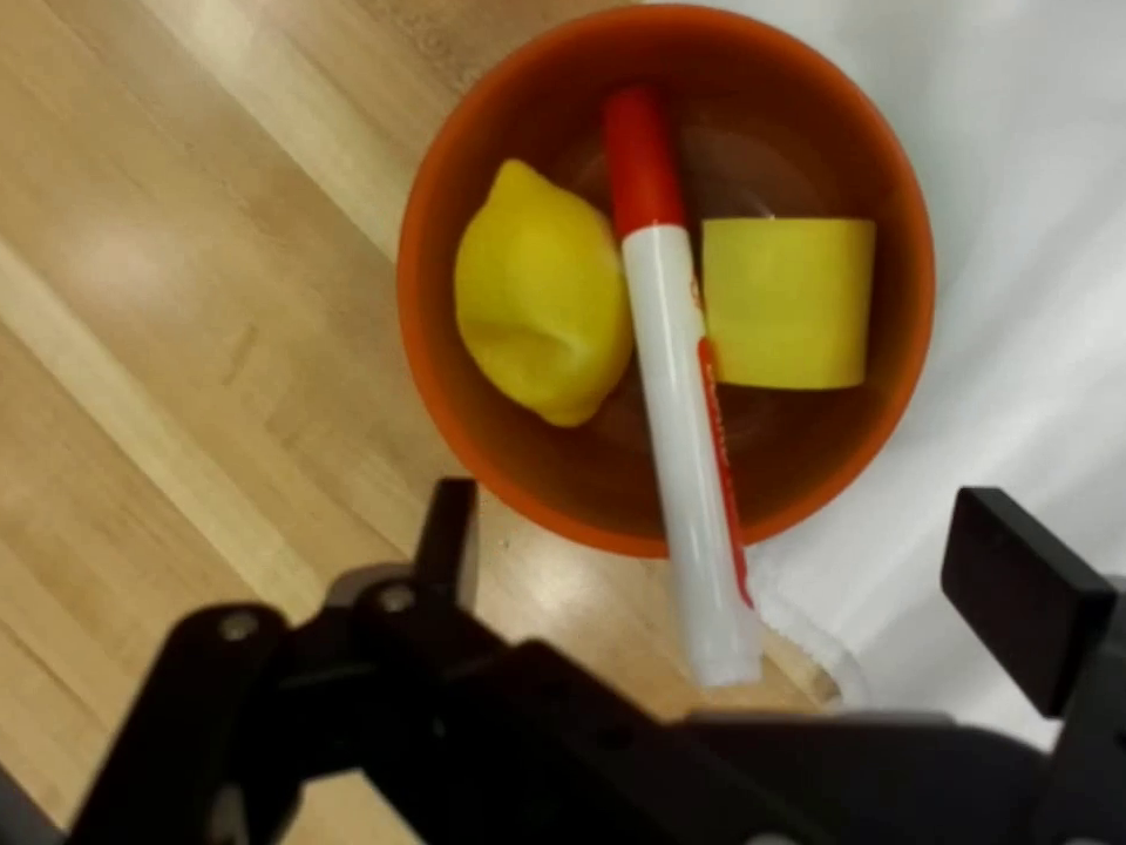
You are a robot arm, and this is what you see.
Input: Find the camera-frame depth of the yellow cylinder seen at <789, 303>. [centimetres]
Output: 18.5 centimetres
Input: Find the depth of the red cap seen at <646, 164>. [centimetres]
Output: 19.9 centimetres
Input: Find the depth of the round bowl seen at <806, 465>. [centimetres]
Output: 21.1 centimetres
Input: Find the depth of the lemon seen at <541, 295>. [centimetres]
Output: 19.8 centimetres
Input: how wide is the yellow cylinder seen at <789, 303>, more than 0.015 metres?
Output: yes
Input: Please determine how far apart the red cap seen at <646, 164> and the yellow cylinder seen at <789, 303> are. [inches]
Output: 1.9 inches
